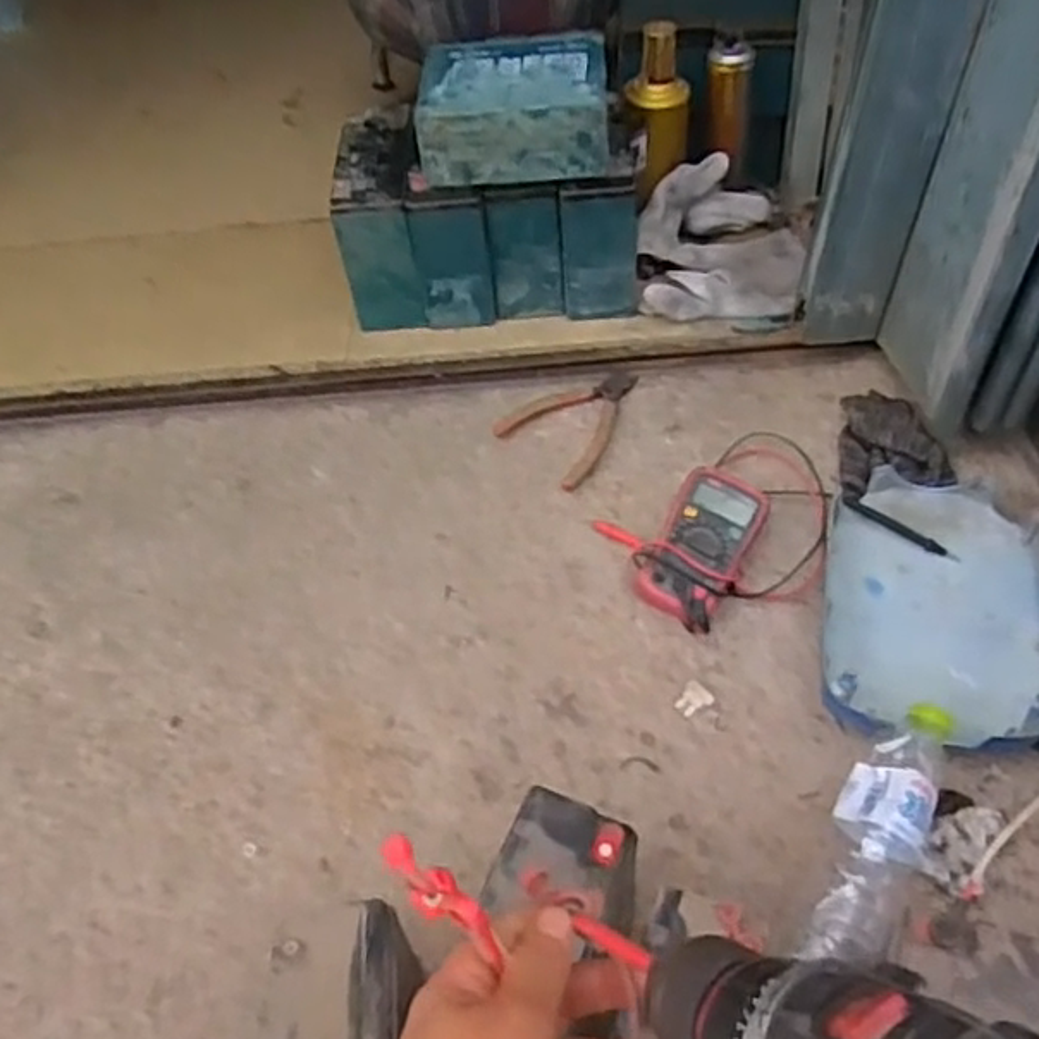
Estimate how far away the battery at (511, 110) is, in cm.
102.2
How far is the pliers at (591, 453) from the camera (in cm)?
103.7
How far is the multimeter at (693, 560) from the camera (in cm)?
92.5
